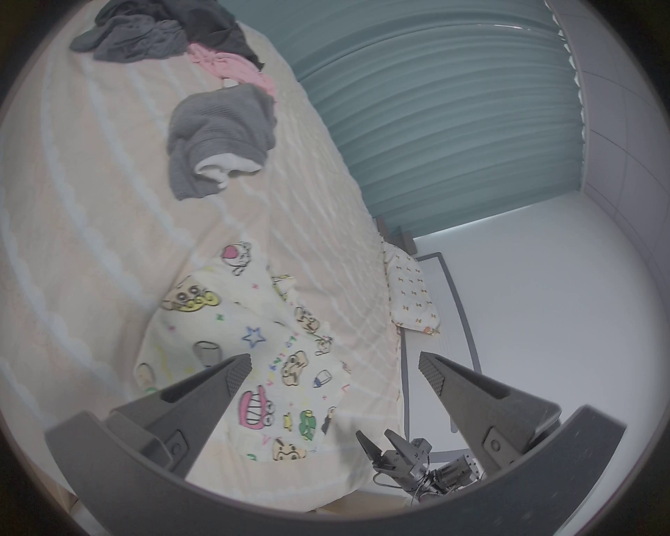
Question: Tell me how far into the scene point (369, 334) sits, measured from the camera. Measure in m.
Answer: 0.590 metres.

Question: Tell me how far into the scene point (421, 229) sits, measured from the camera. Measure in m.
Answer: 1.730 metres.

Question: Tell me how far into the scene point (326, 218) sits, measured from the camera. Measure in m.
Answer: 0.538 metres.

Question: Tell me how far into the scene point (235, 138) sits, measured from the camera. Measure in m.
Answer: 0.192 metres.

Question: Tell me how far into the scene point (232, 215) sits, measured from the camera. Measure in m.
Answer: 0.236 metres.

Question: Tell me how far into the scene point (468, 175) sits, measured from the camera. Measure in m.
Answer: 1.217 metres.

